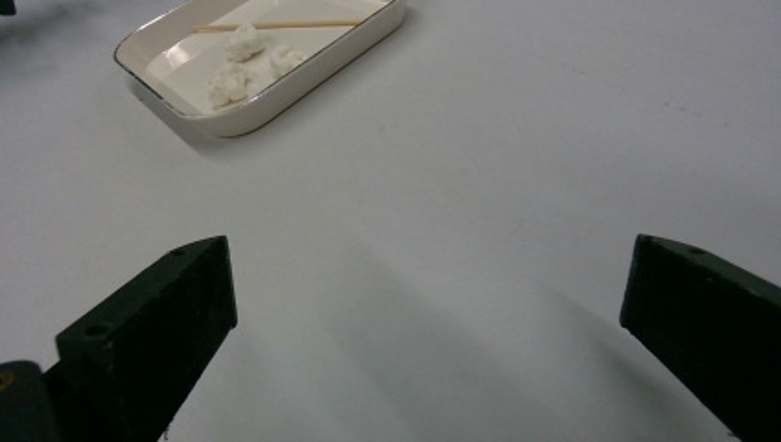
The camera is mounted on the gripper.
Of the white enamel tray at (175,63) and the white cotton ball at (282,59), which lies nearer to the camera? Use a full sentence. Comparing the white enamel tray at (175,63) with the white cotton ball at (282,59), the nearer to the camera is the white cotton ball.
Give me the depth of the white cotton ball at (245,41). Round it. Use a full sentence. The white cotton ball at (245,41) has a depth from the camera of 23 centimetres.
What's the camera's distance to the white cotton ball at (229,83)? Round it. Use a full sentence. The white cotton ball at (229,83) appears at a camera distance of 21 centimetres.
